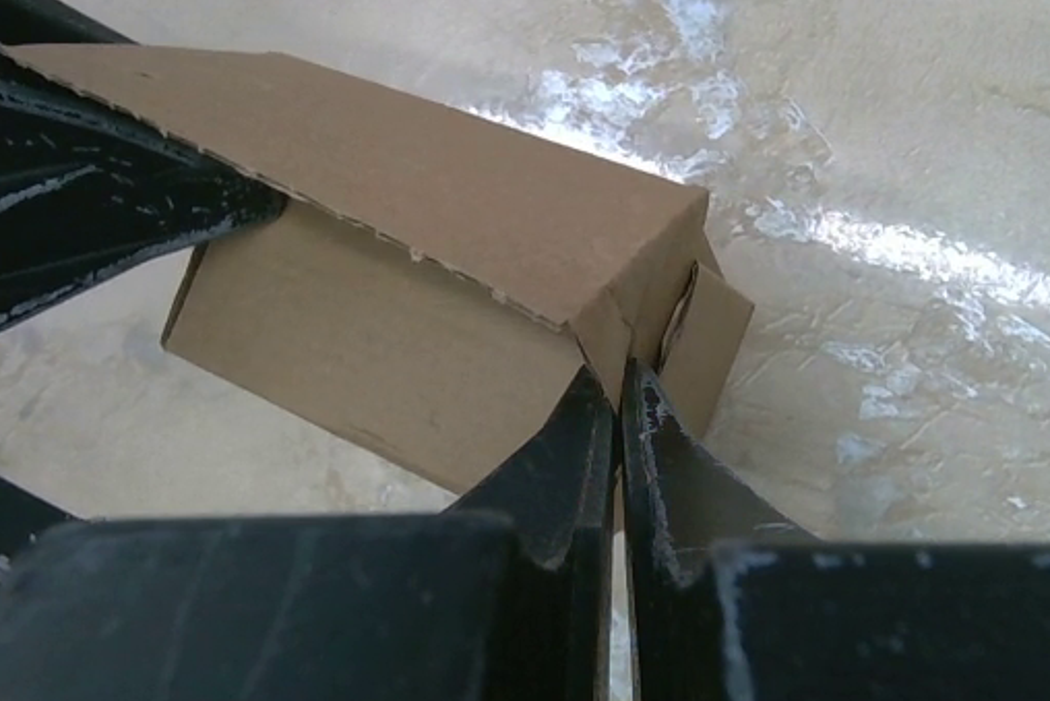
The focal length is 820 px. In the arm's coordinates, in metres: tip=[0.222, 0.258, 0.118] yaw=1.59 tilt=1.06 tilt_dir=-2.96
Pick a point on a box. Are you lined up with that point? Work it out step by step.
Box: at (451, 261)
Where the gripper would land if lowered straight down: (720, 396)
Offset right in the picture ≈ -0.011 m
Offset up in the picture ≈ 0.015 m
Picture right, in the arm's axes = (cos(yaw), sin(yaw)) = (cos(1.59), sin(1.59)) = (-0.019, 1.000)
Picture up, in the arm's axes = (-sin(yaw), cos(yaw)) = (-1.000, -0.019)
Move = offset right × picture right + offset up × picture up = -0.011 × (-0.019, 1.000) + 0.015 × (-1.000, -0.019) = (-0.015, -0.011) m
Goal = tip + move = (0.222, 0.258) + (-0.015, -0.011) = (0.207, 0.247) m
Length of the move = √((-0.015)² + (-0.011)²) = 0.019 m
Lined up (within 0.02 m)? 0.019 < 0.02, so yes
